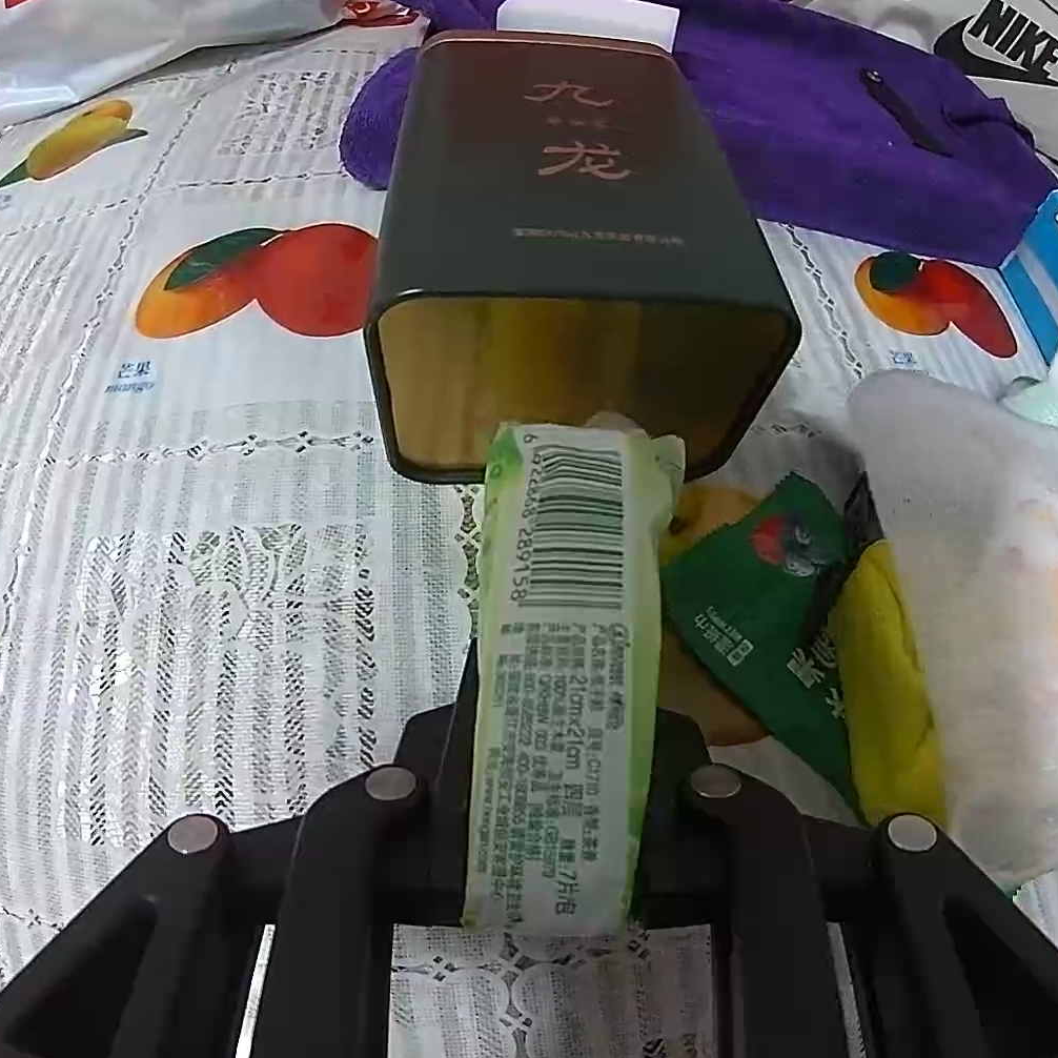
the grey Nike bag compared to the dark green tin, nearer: the dark green tin
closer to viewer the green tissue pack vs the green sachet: the green tissue pack
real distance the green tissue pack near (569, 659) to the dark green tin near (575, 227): 75 millimeters
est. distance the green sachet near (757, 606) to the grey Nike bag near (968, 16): 450 millimeters
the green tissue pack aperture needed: 23 millimeters
